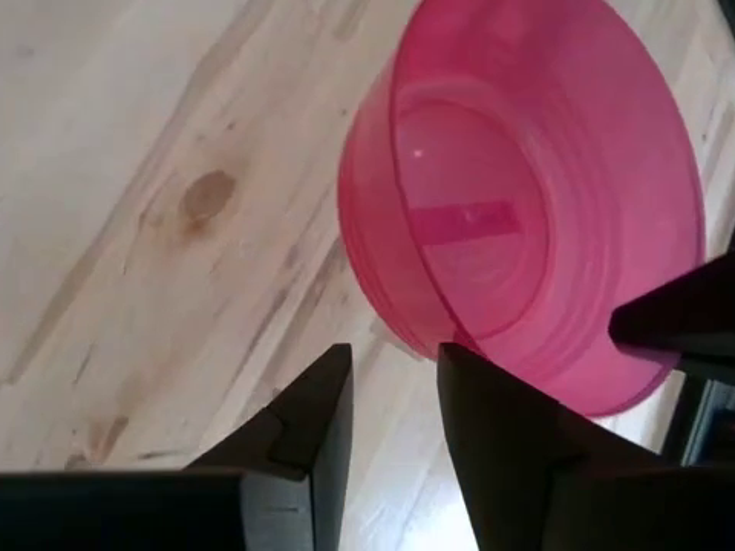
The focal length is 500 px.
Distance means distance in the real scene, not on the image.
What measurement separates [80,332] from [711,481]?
21.0 centimetres

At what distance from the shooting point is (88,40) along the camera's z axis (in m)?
0.188

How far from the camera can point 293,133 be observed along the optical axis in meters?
0.242

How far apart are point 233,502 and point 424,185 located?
138mm

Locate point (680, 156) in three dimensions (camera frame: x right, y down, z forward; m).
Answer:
(0.104, -0.039, 0.169)

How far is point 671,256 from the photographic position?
16.8 cm

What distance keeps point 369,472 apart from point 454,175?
189mm

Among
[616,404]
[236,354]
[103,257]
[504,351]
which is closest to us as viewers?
[616,404]

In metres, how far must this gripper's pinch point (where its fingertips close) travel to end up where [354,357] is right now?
0.166

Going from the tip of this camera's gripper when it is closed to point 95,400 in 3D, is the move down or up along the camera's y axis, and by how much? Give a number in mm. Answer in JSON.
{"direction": "down", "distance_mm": 31}

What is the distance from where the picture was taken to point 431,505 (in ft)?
1.032

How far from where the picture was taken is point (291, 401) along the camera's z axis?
7.6 centimetres

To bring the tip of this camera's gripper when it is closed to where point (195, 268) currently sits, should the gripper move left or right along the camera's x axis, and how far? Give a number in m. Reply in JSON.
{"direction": "left", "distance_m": 0.084}

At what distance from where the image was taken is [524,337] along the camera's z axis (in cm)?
17.0

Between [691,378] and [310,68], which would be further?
[691,378]

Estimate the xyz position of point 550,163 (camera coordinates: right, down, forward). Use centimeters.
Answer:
(6.5, -4.0, 17.9)

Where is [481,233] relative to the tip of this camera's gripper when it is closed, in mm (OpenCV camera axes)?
(30, -34, 59)

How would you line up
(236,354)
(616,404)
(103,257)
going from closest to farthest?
(616,404) → (103,257) → (236,354)

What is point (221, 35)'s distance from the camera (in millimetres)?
218

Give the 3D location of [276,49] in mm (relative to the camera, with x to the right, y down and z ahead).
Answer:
(-43, -106, 233)

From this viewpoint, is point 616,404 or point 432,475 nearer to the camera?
point 616,404

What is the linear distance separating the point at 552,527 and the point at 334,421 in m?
0.031

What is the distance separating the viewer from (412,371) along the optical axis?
0.977 ft

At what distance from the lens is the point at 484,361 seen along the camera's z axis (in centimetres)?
9.4

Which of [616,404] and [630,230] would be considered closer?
[616,404]

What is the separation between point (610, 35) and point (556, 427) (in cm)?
14.4

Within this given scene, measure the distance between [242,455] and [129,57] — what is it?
0.193 m
